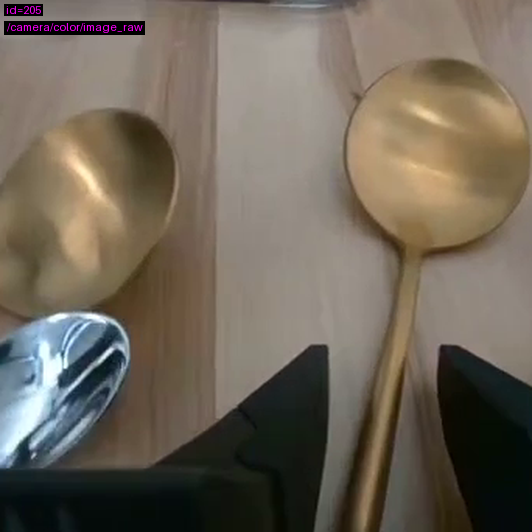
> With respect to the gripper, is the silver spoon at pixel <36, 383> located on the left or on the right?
Left
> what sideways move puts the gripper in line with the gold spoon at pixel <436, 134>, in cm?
Right 1.4 cm
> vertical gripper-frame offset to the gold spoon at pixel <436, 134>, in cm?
Up 4.5 cm
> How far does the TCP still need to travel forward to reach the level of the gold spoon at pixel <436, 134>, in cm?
About 3.0 cm
